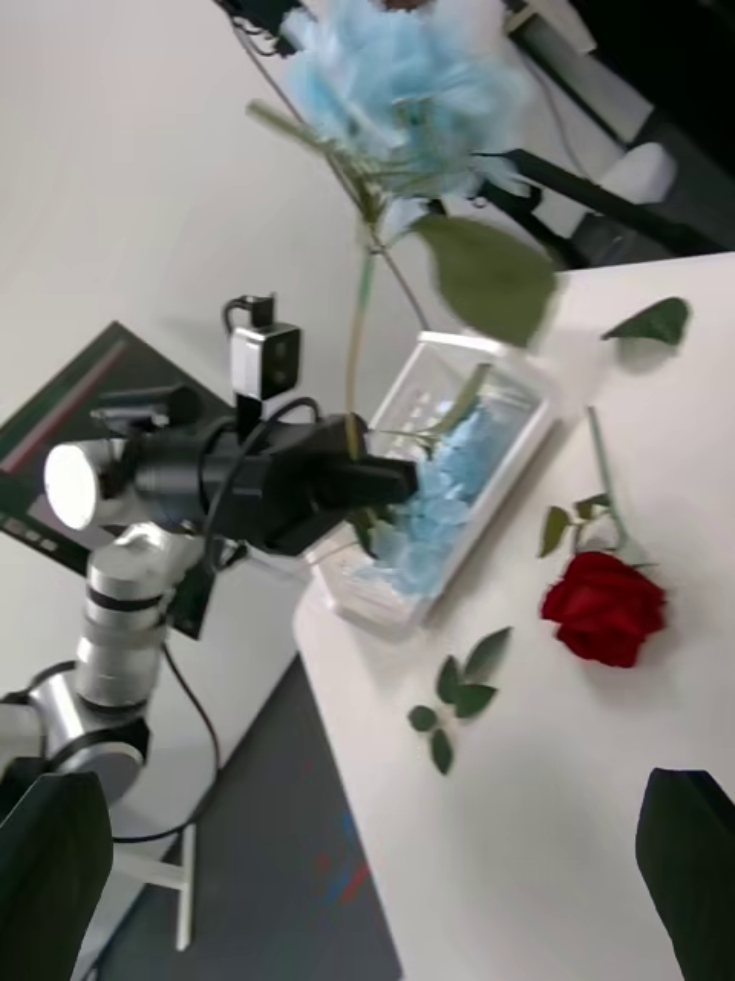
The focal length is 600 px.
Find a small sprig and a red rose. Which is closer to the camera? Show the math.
Small sprig: at (458, 690), depth ≈ 62.9 cm
Red rose: at (601, 607), depth ≈ 45.1 cm
Compare the depths: 45.1 < 62.9
Closer: red rose
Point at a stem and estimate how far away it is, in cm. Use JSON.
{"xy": [601, 454], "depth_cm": 62.4}
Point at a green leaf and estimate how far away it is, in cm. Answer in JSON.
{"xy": [666, 322], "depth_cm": 61.3}
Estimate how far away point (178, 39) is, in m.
1.984
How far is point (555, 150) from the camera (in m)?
2.353
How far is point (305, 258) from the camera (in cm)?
231.2
